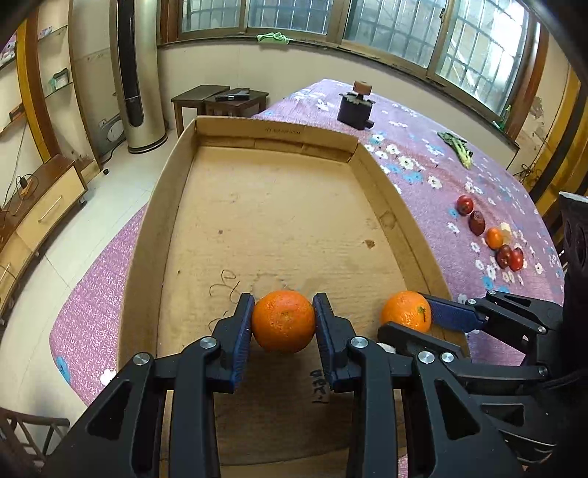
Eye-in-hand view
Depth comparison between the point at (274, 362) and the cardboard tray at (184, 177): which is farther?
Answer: cardboard tray at (184, 177)
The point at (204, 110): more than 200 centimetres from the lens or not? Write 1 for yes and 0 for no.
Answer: 0
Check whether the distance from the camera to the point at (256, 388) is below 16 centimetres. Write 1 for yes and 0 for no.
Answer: 1
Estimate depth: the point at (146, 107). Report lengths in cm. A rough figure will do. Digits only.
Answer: 128
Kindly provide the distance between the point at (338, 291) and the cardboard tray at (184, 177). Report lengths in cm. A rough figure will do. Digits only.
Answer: 17
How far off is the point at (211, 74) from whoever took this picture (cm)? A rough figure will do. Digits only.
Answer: 126
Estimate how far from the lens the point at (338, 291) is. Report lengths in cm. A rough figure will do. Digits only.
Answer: 16
